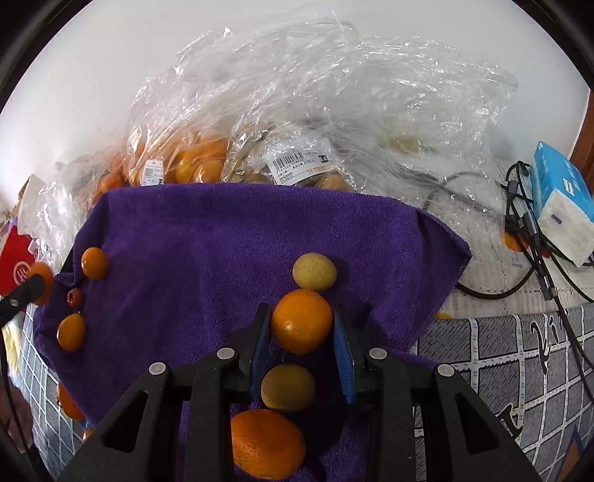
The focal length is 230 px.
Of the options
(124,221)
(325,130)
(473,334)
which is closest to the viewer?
(473,334)

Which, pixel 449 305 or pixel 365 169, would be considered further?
pixel 365 169

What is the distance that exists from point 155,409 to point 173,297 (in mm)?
119

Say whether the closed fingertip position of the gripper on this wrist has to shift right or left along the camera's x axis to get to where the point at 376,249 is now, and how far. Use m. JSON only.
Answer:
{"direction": "right", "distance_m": 0.044}

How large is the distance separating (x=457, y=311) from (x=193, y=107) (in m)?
0.317

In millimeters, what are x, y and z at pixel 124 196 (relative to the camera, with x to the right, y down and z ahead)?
(-196, -62, 193)

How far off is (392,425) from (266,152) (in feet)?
0.618

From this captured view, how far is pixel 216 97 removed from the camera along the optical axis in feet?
0.644

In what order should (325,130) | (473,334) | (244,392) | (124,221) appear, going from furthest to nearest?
(124,221), (325,130), (473,334), (244,392)

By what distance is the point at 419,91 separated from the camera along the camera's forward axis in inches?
5.39

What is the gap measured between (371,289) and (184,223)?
0.162m

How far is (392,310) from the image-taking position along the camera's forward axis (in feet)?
0.328

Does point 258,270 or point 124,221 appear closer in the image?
point 258,270

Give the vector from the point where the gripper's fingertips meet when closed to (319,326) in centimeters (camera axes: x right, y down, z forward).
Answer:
(0.7, -0.2, -2.6)

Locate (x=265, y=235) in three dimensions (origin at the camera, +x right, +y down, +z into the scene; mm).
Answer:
(-26, -12, 163)

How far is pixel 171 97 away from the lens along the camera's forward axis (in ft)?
0.623

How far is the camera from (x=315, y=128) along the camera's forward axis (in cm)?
16.6

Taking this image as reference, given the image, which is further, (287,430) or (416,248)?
(416,248)

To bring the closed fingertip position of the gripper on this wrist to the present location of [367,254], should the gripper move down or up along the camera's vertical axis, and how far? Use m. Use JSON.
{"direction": "up", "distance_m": 0.035}

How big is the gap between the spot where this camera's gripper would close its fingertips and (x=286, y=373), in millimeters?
39

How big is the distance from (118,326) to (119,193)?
151 millimetres

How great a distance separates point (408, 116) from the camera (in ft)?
0.529

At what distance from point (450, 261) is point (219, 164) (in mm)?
221

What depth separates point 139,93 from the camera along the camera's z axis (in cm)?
17.0

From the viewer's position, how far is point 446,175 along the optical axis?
0.170 meters

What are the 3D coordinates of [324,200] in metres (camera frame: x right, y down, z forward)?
(0.014, -0.033, 0.140)

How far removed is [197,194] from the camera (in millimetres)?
167
